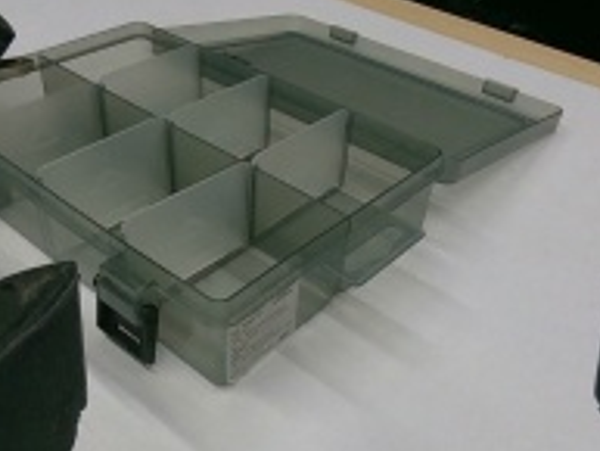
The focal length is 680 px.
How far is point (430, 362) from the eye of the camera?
0.788 ft

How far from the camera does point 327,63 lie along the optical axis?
1.419ft

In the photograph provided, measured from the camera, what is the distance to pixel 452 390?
23.0 cm

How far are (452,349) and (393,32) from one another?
1.021 ft

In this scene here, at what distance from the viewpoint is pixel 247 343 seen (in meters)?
0.219

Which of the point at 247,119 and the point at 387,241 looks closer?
the point at 387,241

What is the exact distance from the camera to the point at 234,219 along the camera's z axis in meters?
0.272

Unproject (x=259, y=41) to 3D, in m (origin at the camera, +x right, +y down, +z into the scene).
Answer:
(-0.027, -0.120, 0.447)

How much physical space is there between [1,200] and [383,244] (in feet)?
0.515

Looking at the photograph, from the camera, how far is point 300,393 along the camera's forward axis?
0.738 ft

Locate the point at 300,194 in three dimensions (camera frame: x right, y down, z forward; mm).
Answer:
(0, -11, 250)

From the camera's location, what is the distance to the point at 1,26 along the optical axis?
280 millimetres

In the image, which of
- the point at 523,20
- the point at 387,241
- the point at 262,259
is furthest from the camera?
the point at 523,20

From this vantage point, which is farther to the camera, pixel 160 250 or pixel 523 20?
pixel 523 20

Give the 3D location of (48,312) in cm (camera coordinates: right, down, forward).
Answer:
(-3.0, 1.0, 7.9)

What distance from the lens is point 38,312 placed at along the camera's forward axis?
0.255ft

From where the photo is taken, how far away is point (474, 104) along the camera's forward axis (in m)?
0.396

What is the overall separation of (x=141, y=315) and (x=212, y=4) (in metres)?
0.356

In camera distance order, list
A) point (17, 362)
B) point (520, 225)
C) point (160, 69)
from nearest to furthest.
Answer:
1. point (17, 362)
2. point (520, 225)
3. point (160, 69)

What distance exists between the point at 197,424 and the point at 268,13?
0.365 meters

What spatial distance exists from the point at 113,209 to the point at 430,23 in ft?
1.165

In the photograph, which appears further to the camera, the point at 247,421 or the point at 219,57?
the point at 219,57

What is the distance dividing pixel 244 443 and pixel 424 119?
0.230m
